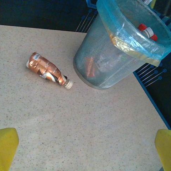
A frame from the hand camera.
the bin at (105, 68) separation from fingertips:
15 in
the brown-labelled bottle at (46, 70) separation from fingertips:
15 in
